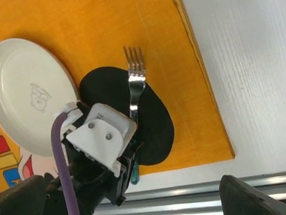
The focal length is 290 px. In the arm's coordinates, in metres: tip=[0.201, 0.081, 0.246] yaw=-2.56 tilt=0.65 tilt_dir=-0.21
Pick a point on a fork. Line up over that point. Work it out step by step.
Fork: pixel (134, 84)
Spot straight below the gripper: (229, 82)
Error right in the picture ≈ -0.121 m
Error up in the picture ≈ -0.016 m
Picture right, in the arm's axes = (cos(yaw), sin(yaw)) = (cos(-2.56), sin(-2.56)) = (-0.836, -0.549)
Picture up, in the arm's axes = (-sin(yaw), cos(yaw)) = (0.549, -0.836)
Move = error right · picture right + error up · picture up = -0.121 · (-0.836, -0.549) + (-0.016) · (0.549, -0.836) = (0.092, 0.080) m
New position = tip + move = (0.201, 0.081) + (0.092, 0.080) = (0.293, 0.161) m
Length of the move = √(0.092² + 0.080²) = 0.122 m
Lined up to begin with (within 0.02 m)? 0.122 ≥ 0.02, so no
